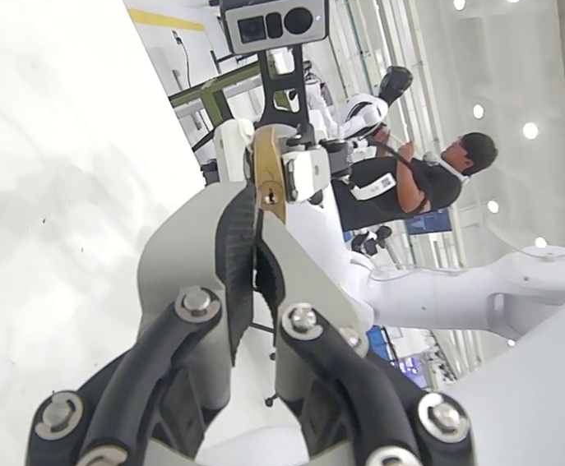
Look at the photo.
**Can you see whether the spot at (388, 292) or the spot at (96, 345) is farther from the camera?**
the spot at (388, 292)

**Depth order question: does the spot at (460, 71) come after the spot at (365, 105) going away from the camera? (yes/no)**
yes

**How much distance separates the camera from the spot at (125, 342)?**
0.36 m

